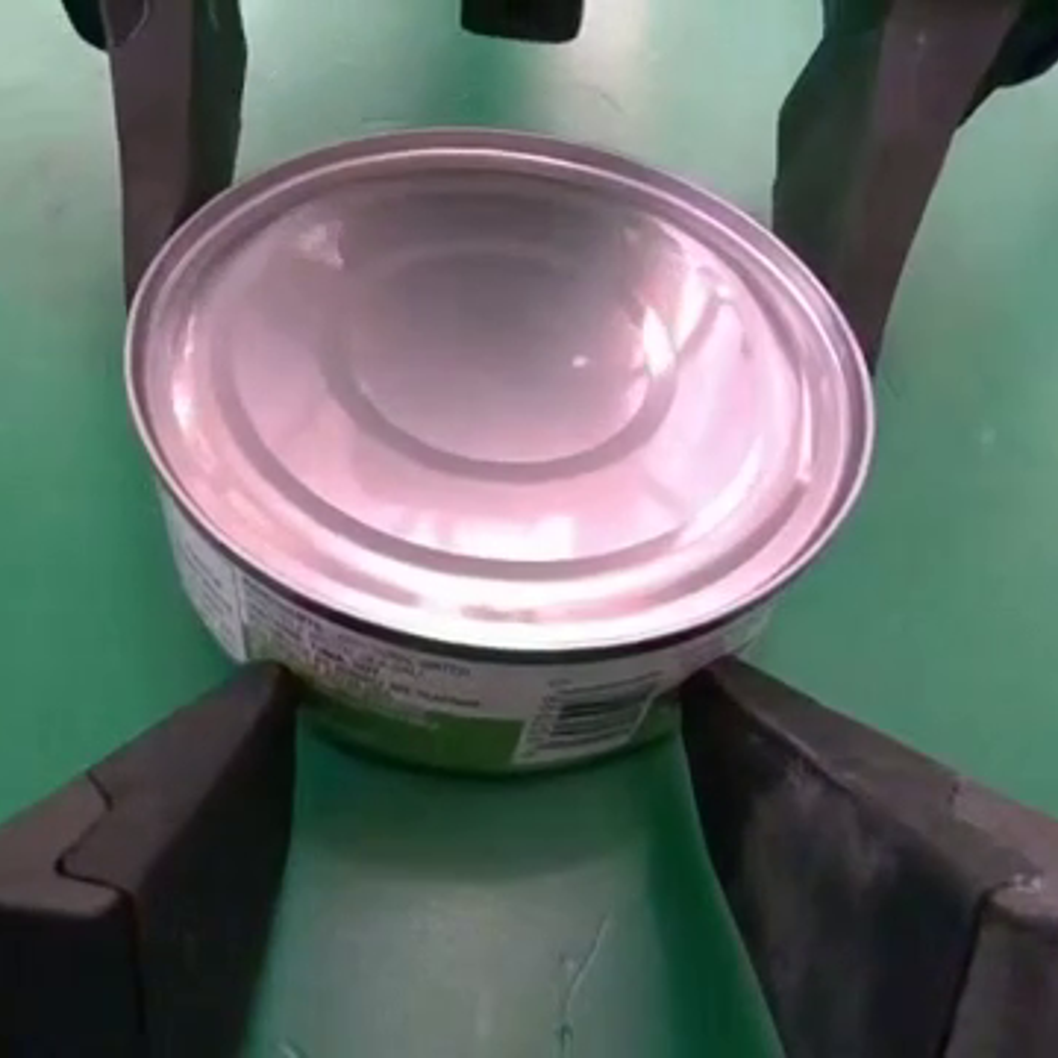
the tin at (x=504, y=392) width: 79 mm
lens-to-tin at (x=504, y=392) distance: 108 mm
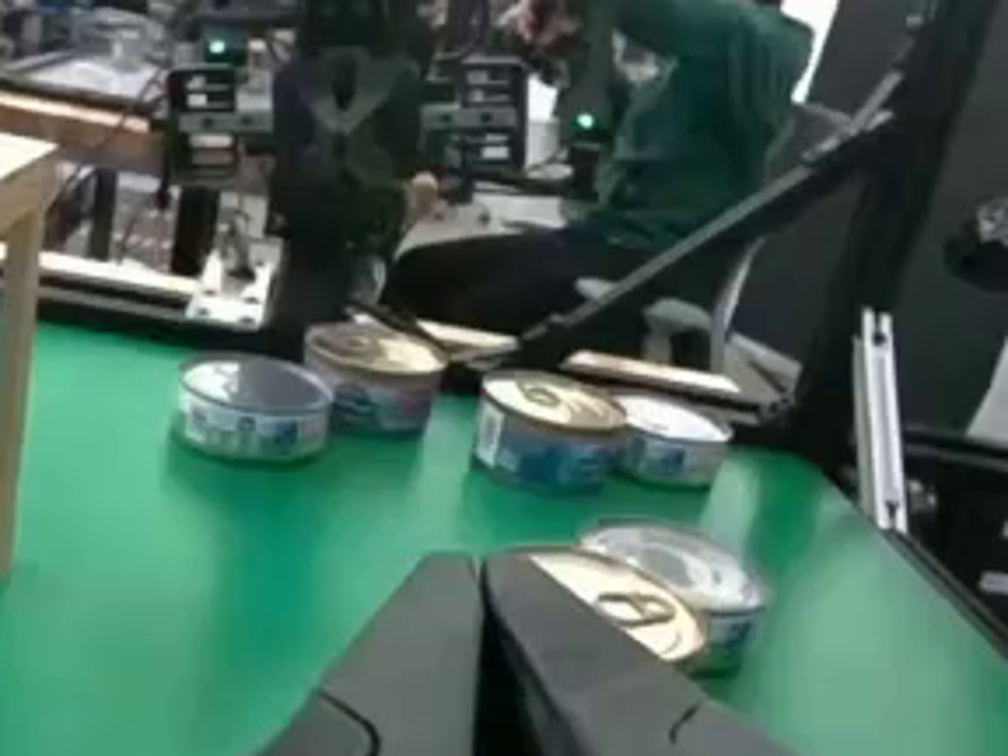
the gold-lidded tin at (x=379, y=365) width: 71 mm
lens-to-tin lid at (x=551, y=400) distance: 673 mm
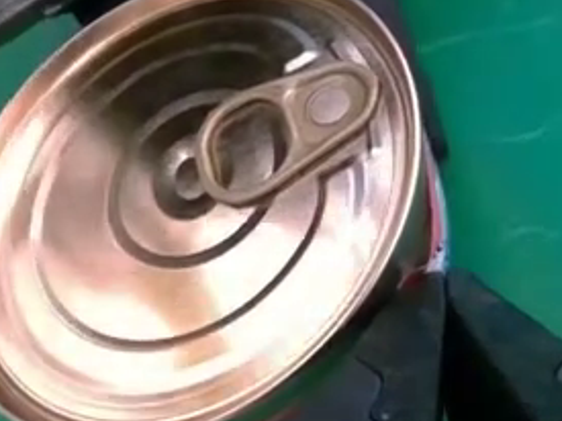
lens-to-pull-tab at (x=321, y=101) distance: 115 mm
